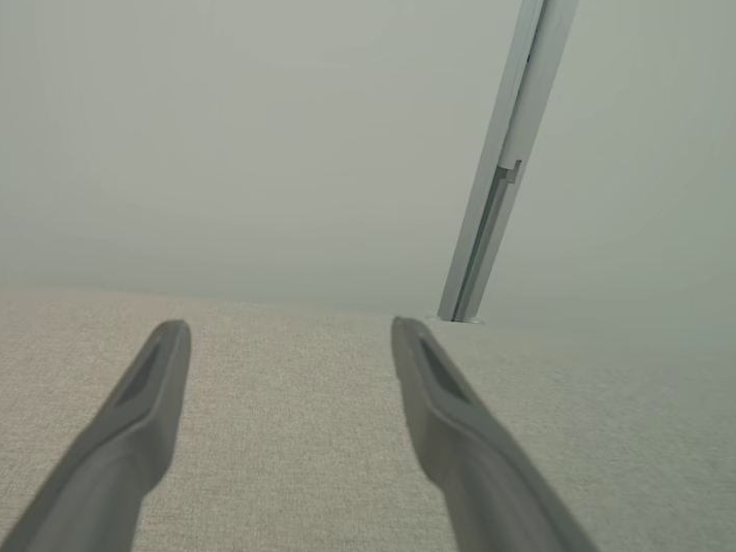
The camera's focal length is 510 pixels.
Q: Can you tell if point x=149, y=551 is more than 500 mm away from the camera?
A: nope
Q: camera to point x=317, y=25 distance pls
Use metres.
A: 0.666 m
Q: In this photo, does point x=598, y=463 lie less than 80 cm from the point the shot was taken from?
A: yep
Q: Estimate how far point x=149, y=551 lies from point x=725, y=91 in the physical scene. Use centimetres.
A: 94.0 cm
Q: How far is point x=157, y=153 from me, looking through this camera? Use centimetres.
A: 67.8 cm
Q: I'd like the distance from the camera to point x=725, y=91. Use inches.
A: 31.7 in
